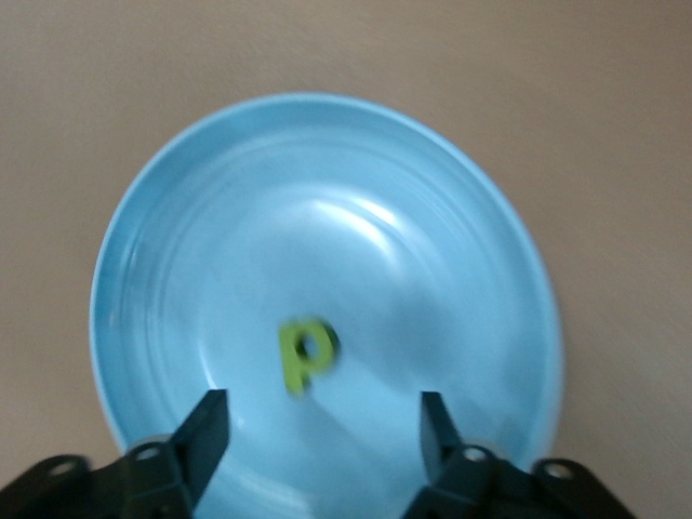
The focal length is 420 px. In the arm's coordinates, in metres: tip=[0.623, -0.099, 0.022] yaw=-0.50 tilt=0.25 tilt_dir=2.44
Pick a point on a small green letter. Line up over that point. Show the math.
Small green letter: at (301, 362)
Where the gripper would land: (338, 401)
Offset right in the image ≈ -0.017 m
Offset up in the image ≈ 0.018 m
Image right, in the arm's axes = (cos(yaw), sin(yaw)) = (cos(-0.50), sin(-0.50)) = (0.878, -0.479)
Image up, in the arm's axes = (-sin(yaw), cos(yaw)) = (0.479, 0.878)
Move = offset right * image right + offset up * image up = -0.017 * (0.878, -0.479) + 0.018 * (0.479, 0.878) = (-0.006, 0.024) m
New position = tip + move = (0.623, -0.099) + (-0.006, 0.024) = (0.617, -0.075) m
Length of the move = sqrt((-0.006)^2 + 0.024^2) = 0.025 m
Lined up to begin with (within 0.02 m)? 0.025 >= 0.02, so no
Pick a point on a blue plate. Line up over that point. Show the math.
Blue plate: at (296, 205)
Where the gripper would land: (338, 401)
Offset right in the image ≈ -0.018 m
Offset up in the image ≈ 0.087 m
Image right, in the arm's axes = (cos(yaw), sin(yaw)) = (cos(-0.50), sin(-0.50)) = (0.878, -0.479)
Image up, in the arm's axes = (-sin(yaw), cos(yaw)) = (0.479, 0.878)
Move = offset right * image right + offset up * image up = -0.018 * (0.878, -0.479) + 0.087 * (0.479, 0.878) = (0.026, 0.085) m
New position = tip + move = (0.623, -0.099) + (0.026, 0.085) = (0.649, -0.014) m
Length of the move = sqrt(0.026^2 + 0.085^2) = 0.089 m
Lined up to begin with (within 0.02 m)? 0.089 >= 0.02, so no
